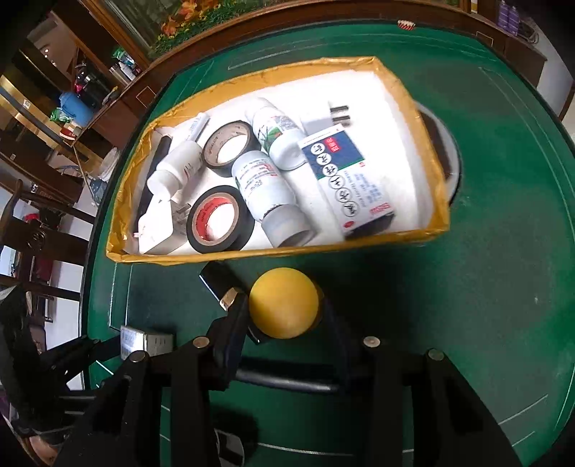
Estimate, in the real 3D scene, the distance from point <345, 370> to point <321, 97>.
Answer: Looks like 8.9 inches.
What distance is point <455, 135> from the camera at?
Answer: I'd say 6.0 inches.
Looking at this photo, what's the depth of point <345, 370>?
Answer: Somewhere near 2.5 inches.
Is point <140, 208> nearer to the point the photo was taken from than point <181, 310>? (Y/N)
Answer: N
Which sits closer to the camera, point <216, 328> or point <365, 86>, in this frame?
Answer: Point <216, 328>, I think.
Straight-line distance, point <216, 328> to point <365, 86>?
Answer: approx 9.4 inches
